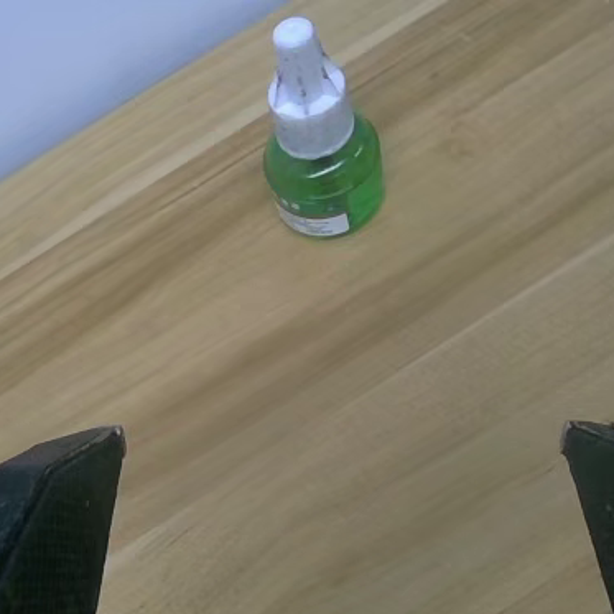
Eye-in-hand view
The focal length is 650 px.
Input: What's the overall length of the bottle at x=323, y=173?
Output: 71 millimeters
